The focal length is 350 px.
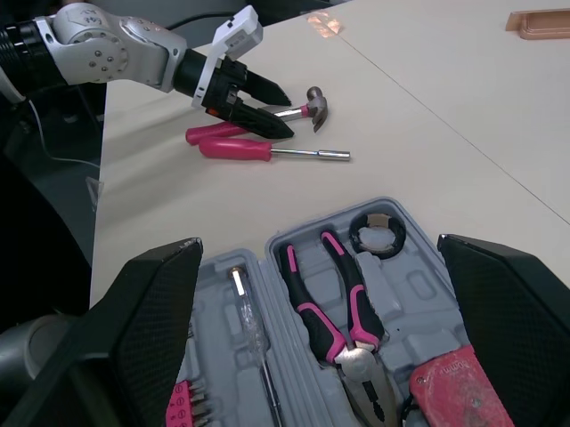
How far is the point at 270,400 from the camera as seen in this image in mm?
214

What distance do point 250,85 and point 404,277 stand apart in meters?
0.295

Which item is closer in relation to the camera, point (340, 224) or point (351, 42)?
point (340, 224)

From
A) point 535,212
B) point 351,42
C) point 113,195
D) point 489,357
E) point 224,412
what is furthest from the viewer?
point 351,42

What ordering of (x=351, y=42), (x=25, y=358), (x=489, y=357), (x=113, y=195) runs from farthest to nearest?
1. (x=351, y=42)
2. (x=113, y=195)
3. (x=25, y=358)
4. (x=489, y=357)

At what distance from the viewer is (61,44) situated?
31.1 cm

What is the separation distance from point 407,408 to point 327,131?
301 millimetres

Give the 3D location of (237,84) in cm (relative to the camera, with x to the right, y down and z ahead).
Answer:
(-5.2, -14.1, 37.8)

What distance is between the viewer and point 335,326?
0.797ft

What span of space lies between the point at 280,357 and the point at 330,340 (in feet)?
0.115

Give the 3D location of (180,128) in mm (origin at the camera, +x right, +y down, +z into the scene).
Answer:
(-140, -115, 469)

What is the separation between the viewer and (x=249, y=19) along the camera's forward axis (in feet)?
1.146

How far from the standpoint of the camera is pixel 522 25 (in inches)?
18.95

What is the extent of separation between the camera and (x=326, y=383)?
0.710ft

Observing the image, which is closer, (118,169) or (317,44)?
(118,169)

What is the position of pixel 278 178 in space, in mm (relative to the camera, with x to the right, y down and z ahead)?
(-7, -38, 371)

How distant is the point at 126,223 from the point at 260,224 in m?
0.146

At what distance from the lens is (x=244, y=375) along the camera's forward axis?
0.743 ft

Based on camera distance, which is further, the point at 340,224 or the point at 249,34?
the point at 249,34

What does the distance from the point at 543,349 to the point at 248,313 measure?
216mm

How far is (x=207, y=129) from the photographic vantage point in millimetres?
429

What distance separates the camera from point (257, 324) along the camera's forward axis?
0.823 feet

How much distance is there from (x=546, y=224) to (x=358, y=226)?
153 mm
